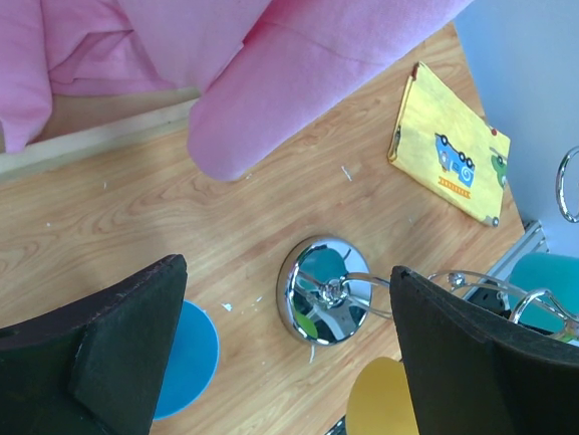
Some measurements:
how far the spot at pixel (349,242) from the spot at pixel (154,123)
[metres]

0.300

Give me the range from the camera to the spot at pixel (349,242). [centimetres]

54.6

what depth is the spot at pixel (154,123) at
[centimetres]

38.1

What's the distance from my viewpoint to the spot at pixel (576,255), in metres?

0.809

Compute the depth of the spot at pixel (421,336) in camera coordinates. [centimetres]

11.1

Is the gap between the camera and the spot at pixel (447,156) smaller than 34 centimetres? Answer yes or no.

no

